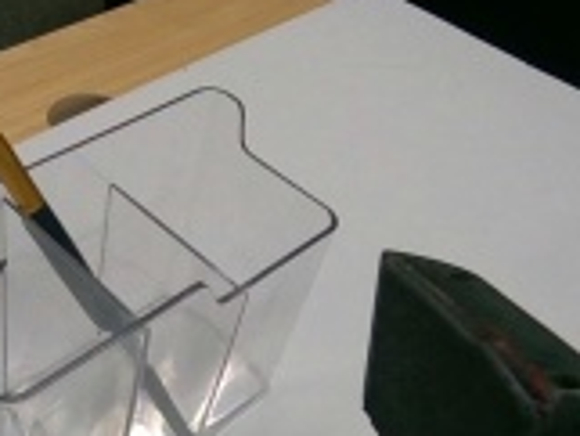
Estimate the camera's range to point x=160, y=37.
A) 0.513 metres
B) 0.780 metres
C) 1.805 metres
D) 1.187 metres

A

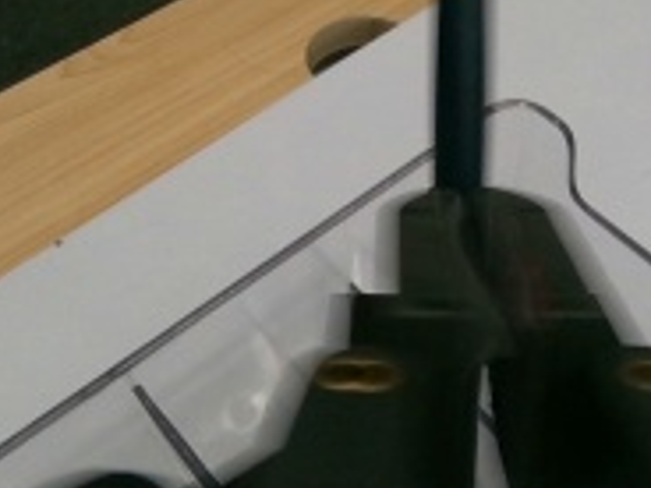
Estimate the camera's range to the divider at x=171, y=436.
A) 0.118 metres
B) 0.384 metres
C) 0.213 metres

C

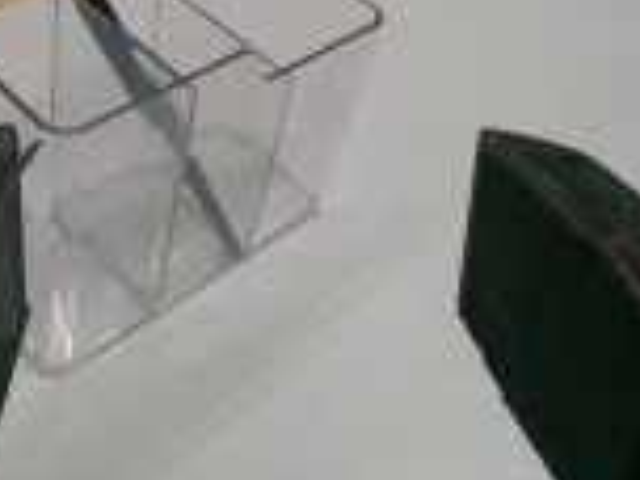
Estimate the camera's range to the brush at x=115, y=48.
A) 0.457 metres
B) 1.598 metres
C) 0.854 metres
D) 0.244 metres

D

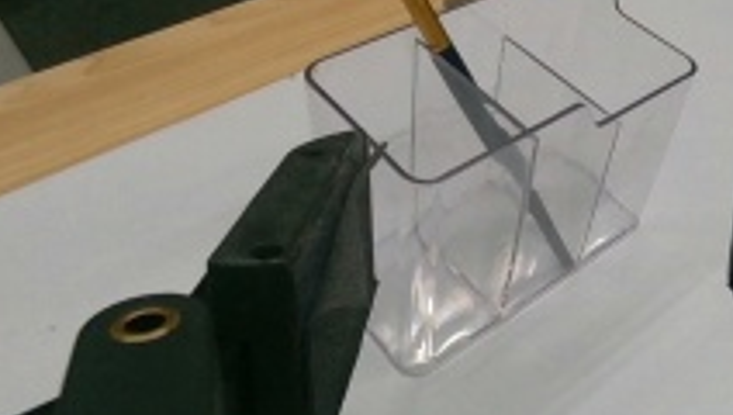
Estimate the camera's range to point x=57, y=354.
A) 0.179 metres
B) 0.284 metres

B

